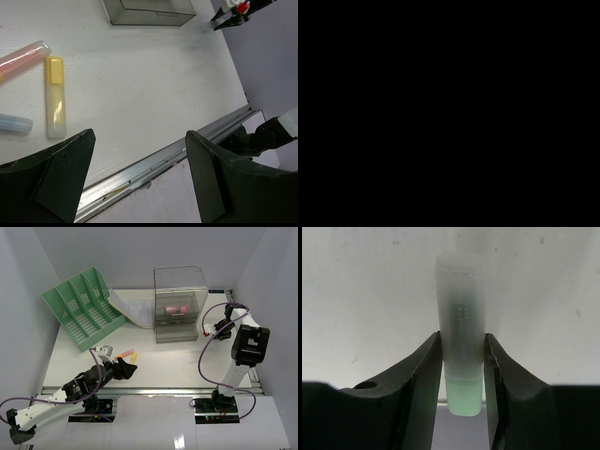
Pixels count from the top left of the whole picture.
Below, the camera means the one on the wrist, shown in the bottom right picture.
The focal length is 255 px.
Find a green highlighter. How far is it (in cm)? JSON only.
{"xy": [459, 325], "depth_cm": 14.0}
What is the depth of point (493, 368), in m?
0.09
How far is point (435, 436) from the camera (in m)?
0.29
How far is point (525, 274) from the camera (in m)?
0.17
